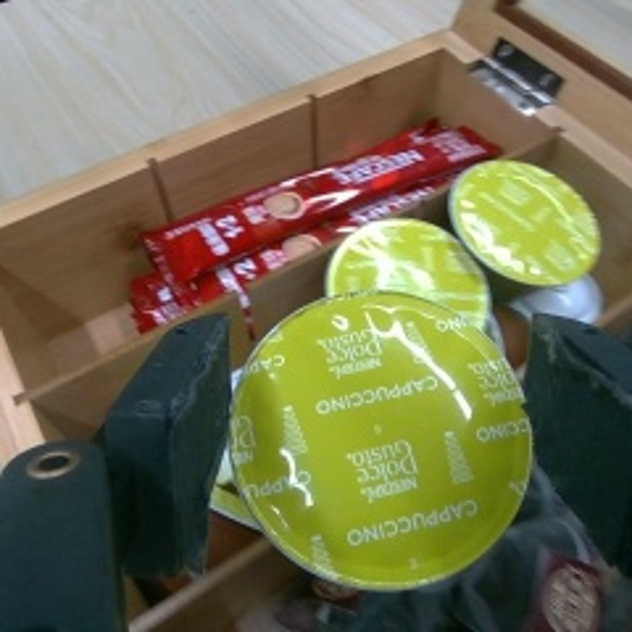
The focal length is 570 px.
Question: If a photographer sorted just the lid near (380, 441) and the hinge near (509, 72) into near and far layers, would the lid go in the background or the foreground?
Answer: The foreground

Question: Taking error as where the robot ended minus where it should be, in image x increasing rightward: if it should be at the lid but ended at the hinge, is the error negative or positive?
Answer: Positive

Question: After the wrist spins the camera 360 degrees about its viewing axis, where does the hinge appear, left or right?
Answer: Right

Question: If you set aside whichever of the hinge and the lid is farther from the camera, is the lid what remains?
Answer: Yes

